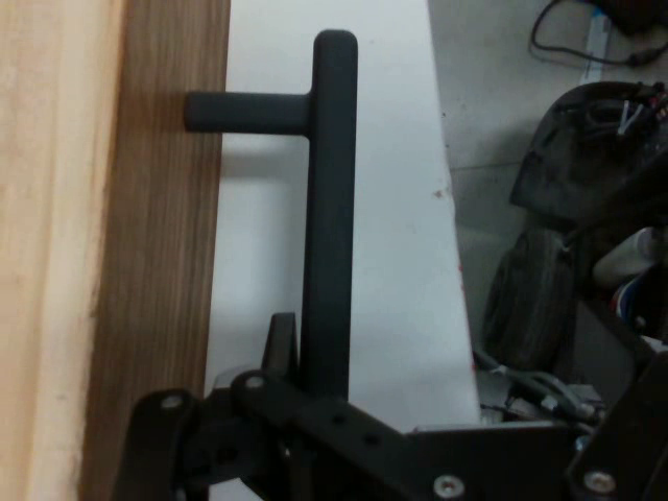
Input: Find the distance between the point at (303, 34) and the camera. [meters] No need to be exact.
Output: 0.28 m
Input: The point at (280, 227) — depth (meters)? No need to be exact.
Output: 0.26 m
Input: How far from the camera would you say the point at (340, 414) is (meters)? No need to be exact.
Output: 0.12 m
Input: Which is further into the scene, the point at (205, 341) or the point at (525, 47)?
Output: the point at (525, 47)
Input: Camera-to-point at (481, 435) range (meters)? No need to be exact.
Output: 0.12 m
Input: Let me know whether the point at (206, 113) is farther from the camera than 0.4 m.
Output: no
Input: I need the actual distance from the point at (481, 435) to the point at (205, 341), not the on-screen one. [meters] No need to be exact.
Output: 0.15 m
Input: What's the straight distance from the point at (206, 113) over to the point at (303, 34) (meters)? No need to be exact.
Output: 0.10 m
